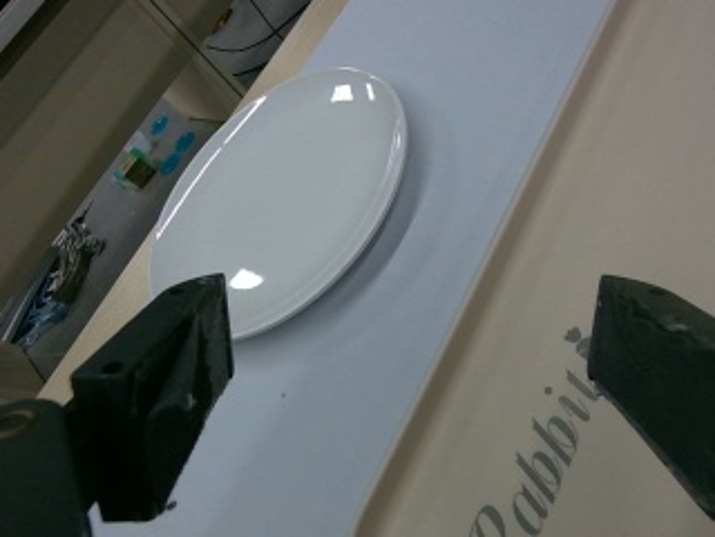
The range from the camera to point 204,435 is 26.5 cm.
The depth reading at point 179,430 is 7.5 cm.
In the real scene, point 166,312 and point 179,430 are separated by 2.0 cm, point to point.
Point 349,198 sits 29.1 cm from the camera.
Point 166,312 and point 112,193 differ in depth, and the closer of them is point 166,312.
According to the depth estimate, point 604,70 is 23.3 cm from the camera.
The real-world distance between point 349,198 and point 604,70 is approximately 14.9 cm.
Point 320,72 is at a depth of 34.2 cm.
